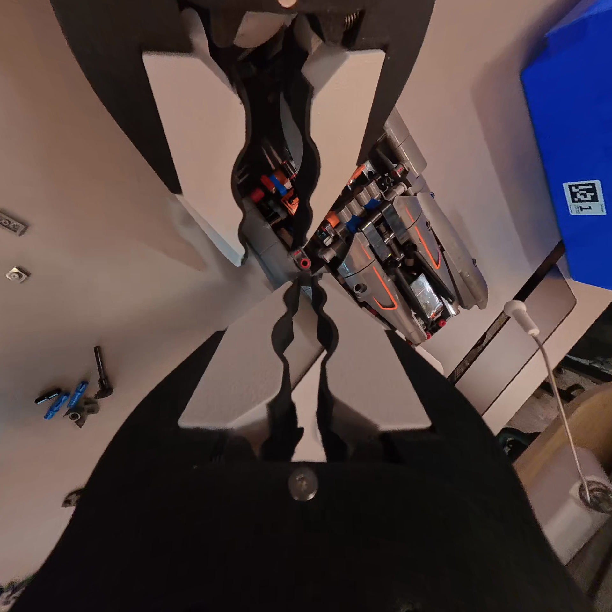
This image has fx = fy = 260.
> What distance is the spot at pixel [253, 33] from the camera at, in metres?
0.086 m from the camera.
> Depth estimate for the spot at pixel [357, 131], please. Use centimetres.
Maybe 10.2 cm.
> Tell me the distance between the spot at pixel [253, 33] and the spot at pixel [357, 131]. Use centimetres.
Looks like 4.7 cm.
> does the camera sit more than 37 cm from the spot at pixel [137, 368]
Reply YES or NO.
NO
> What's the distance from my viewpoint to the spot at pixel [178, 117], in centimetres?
The depth is 7.5 cm.
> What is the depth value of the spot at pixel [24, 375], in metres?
Maybe 0.186 m.
